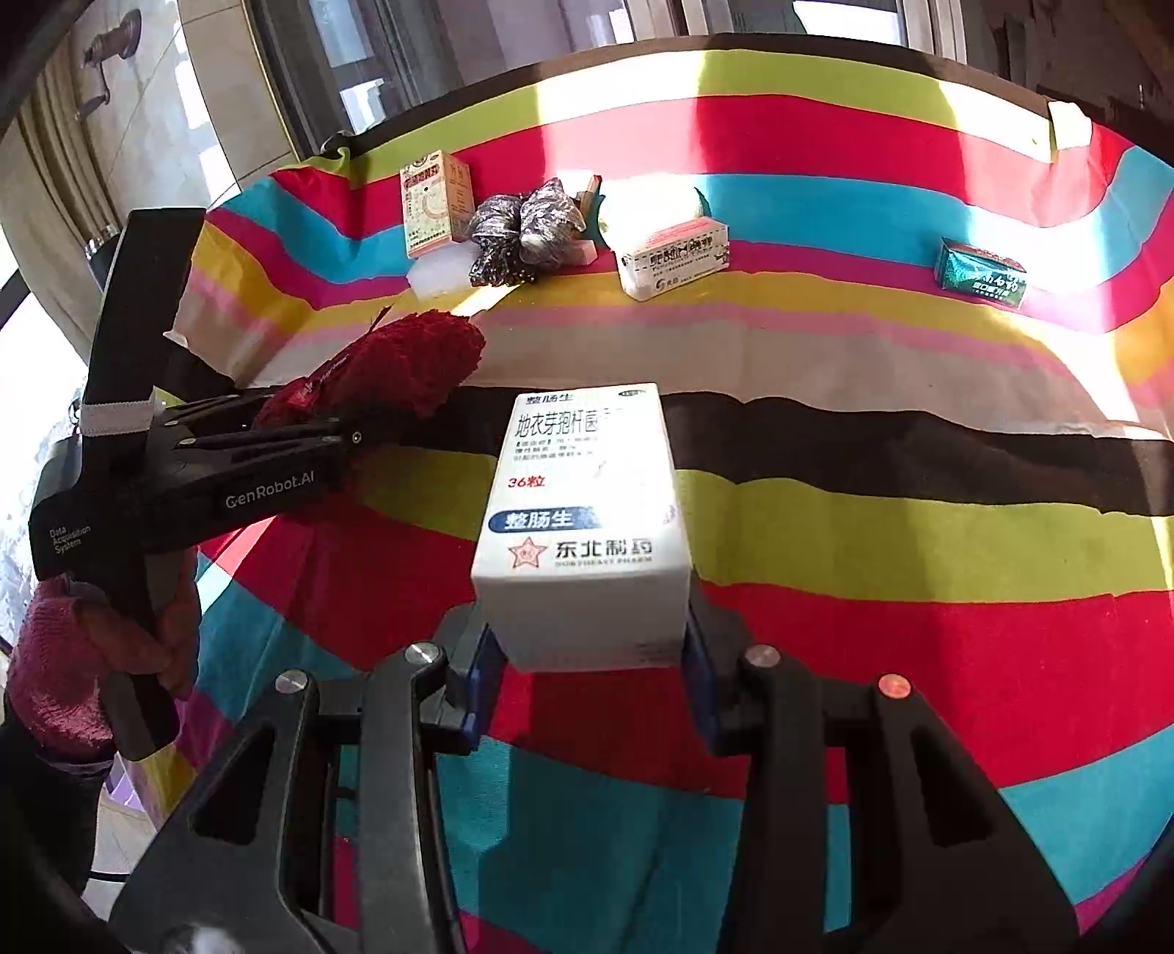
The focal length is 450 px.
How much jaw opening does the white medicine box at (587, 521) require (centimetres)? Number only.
4.0
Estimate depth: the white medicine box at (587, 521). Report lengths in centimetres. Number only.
8.8
